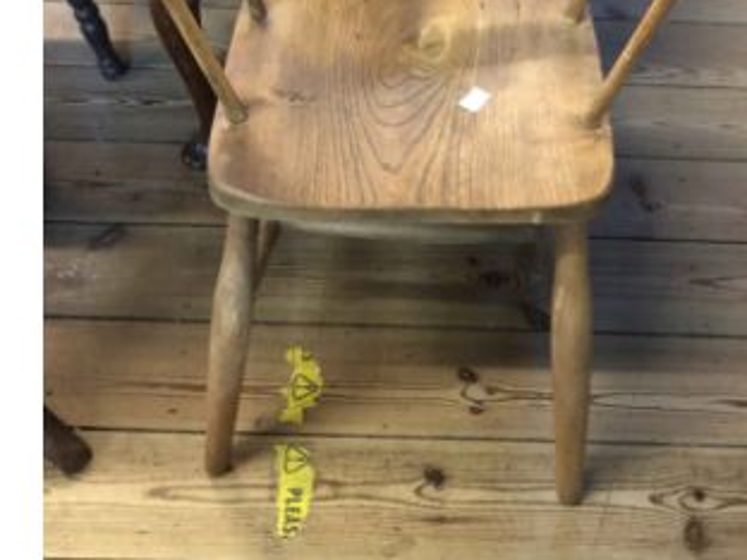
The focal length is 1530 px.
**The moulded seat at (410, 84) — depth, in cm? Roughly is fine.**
Close to 114 cm.

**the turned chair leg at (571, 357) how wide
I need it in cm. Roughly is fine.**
Looks like 3 cm.

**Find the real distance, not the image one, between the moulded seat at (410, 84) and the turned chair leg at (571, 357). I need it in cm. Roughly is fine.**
The distance is about 24 cm.

